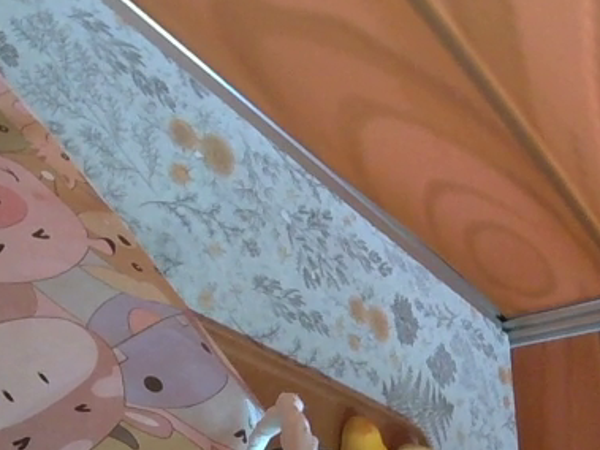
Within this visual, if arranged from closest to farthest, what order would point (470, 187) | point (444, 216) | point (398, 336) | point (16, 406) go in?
point (16, 406), point (398, 336), point (470, 187), point (444, 216)

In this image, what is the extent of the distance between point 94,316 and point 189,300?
11.03 inches

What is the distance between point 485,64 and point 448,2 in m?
0.080

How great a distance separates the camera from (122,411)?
175 millimetres

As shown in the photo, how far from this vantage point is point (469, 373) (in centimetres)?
80.3

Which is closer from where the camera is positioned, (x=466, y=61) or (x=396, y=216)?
(x=466, y=61)

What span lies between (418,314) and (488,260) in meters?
0.185

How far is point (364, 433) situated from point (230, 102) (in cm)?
33.3

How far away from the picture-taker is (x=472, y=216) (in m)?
0.791

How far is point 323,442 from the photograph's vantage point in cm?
53.0

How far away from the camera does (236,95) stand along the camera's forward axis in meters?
0.612

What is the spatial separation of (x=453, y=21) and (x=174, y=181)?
28.1cm

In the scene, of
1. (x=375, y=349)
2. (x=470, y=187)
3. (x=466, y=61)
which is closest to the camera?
(x=466, y=61)

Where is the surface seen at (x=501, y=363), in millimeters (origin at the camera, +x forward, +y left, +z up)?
(891, -292, -202)

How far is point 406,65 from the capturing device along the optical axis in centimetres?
60.0

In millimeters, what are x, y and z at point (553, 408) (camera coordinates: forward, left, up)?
(904, -375, -271)

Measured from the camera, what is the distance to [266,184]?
0.592 m

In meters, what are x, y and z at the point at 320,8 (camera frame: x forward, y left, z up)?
(0.551, -0.018, 0.187)

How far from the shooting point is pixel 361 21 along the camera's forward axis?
560mm

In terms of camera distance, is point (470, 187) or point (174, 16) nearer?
point (174, 16)

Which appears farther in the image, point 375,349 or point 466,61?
point 375,349

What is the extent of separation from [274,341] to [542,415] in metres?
0.567

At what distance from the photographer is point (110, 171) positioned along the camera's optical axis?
451 millimetres
